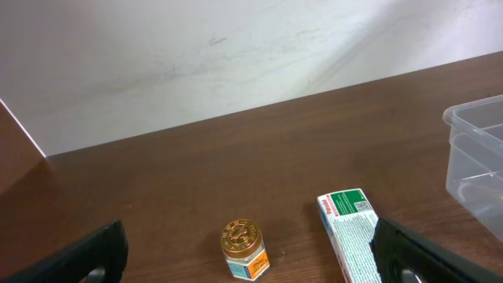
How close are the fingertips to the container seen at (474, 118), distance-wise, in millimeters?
Close to 286 millimeters.

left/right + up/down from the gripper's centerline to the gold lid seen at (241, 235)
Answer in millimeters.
Approximately 10 millimeters to the left and 113 millimeters down.

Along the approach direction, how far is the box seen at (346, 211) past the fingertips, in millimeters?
About 137 millimeters.

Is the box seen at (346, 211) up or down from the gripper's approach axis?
For pointing at the box seen at (346, 211), the required vertical shift in the tool frame is down.

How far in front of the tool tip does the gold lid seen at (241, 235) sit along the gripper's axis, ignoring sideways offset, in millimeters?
About 107 millimeters.

